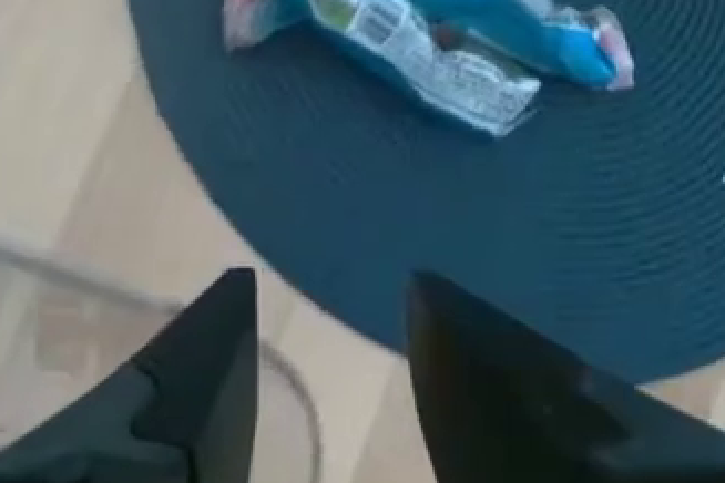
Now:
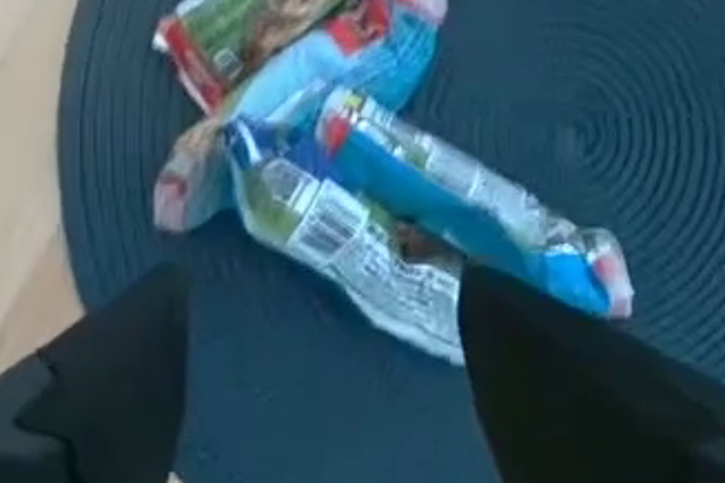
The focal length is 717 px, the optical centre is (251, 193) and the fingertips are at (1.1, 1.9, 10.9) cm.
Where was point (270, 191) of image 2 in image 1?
out of view
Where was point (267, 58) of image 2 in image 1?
out of view
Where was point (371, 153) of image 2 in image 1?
out of view
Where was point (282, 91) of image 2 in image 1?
out of view
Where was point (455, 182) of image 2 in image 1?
out of view
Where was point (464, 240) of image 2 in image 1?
[486, 30]
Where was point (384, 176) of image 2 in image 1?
out of view
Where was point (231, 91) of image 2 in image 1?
out of view
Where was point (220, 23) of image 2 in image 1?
out of view
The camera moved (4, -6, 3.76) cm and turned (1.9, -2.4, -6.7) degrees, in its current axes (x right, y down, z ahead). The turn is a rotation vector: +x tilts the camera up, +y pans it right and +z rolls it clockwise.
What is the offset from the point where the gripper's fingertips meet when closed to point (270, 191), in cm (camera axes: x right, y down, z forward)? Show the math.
Same point in image 1: out of view, so can't triangulate
Estimated depth ≈ 21.5 cm
Right of the camera = (x − centre x) × depth ÷ focal length = (270 − 251) × 21.5 ÷ 717 = 0.6 cm
Down from the camera = (y − centre y) × depth ÷ focal length = (191 − 193) × 21.5 ÷ 717 = -0.1 cm
From the fingertips = (right, down, depth) − fingertips = (0.6, -0.1, 21.5) − (1.1, 1.9, 10.9) = (-0.5, -2.0, 10.6) cm
Would the fingertips close on that exact spot? no
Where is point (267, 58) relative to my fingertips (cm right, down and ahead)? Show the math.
Same point in image 1: out of view, so can't triangulate
Estimated depth ≈ 24.7 cm
Right of the camera = (x − centre x) × depth ÷ focal length = (267 − 251) × 24.7 ÷ 717 = 0.6 cm
Down from the camera = (y − centre y) × depth ÷ focal length = (58 − 193) × 24.7 ÷ 717 = -4.7 cm
From the fingertips = (right, down, depth) − fingertips = (0.6, -4.7, 24.7) − (1.1, 1.9, 10.9) = (-0.5, -6.6, 13.8) cm
Would the fingertips close on that exact spot? no
